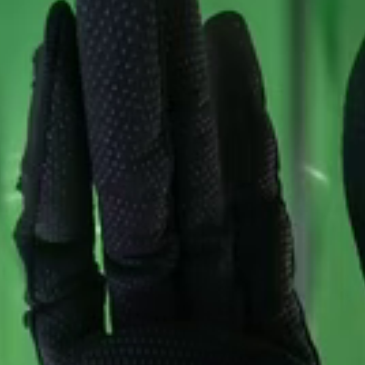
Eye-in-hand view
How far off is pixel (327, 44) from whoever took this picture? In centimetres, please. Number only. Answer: 106.8
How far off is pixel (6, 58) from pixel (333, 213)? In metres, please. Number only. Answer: 1.237
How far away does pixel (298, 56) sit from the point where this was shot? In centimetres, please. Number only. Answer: 33.0
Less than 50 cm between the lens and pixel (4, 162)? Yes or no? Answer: No
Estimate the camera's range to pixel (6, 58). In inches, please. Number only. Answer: 43.1
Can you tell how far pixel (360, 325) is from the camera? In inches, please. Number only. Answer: 46.9
